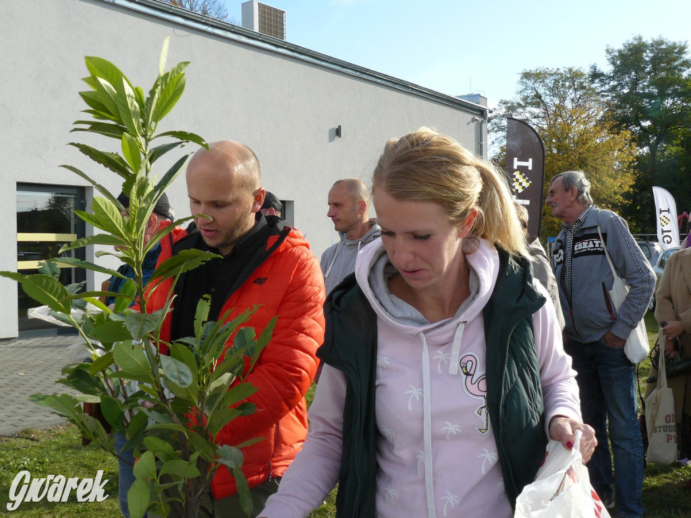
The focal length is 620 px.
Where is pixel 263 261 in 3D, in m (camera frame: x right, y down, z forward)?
(-0.29, 0.01, 2.16)

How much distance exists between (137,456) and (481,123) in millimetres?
21552

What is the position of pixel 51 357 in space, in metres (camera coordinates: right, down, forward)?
(-4.22, 1.42, 8.95)

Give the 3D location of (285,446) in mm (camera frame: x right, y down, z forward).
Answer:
(-213, 662, 2199)

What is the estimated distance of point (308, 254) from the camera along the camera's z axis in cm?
229

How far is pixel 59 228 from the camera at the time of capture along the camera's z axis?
10.9 meters

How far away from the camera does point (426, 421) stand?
1.56 metres

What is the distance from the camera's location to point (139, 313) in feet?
3.63

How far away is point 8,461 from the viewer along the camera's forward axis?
4895 millimetres

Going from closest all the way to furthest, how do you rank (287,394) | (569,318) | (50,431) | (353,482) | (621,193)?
(353,482) < (287,394) < (569,318) < (50,431) < (621,193)

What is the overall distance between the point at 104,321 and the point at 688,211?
42963 mm

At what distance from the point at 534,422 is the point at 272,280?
98cm

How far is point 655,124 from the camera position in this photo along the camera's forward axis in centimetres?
4166

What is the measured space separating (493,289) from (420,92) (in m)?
17.9

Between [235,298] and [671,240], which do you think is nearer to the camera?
[235,298]

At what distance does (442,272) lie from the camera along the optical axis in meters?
1.65

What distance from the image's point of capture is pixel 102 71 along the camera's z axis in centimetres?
106

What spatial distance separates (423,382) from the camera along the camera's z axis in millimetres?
1596

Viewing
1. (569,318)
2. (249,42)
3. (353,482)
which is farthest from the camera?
(249,42)

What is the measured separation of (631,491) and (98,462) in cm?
394

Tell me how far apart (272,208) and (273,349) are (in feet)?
10.2

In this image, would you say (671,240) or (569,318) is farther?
(671,240)

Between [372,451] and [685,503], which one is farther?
[685,503]
